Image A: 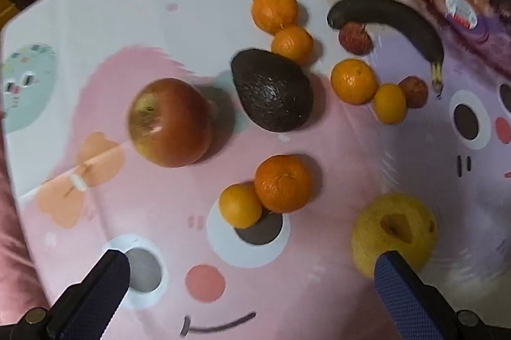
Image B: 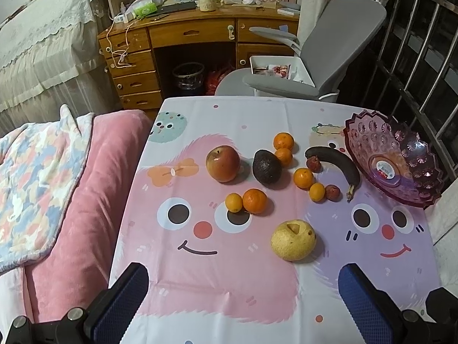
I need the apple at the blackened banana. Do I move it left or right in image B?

Right

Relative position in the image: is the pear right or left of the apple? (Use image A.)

Right

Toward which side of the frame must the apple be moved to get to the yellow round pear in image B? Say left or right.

Right

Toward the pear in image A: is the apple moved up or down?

Down

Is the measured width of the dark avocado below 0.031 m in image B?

No

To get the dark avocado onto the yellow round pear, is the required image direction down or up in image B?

Down

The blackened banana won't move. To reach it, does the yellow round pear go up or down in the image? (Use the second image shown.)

Up

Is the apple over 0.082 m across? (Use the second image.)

No

